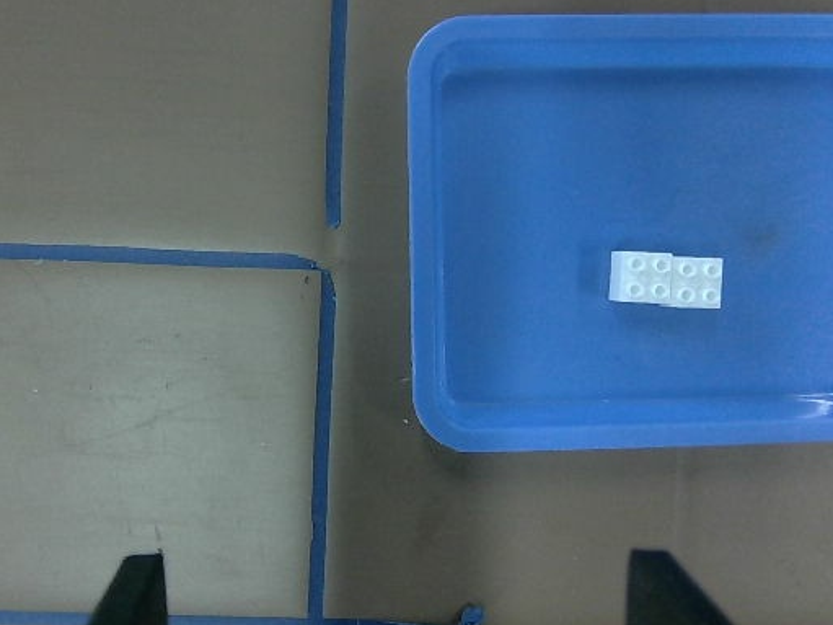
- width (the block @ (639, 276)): 1.5 inches
